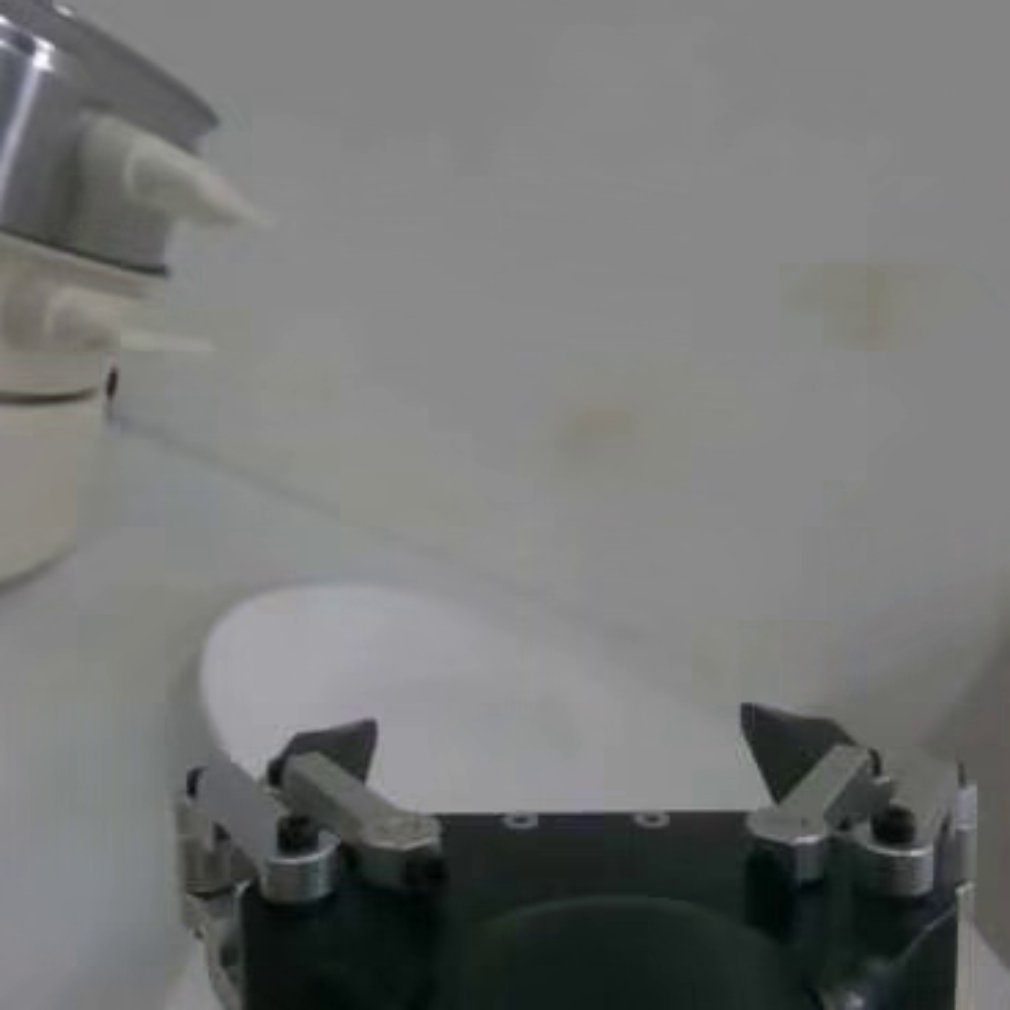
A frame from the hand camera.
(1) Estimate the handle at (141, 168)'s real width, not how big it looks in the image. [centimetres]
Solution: Looks like 2.5 centimetres.
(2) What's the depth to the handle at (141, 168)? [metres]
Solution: About 0.314 metres.
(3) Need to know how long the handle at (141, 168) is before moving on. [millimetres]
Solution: I make the handle at (141, 168) about 73 millimetres.
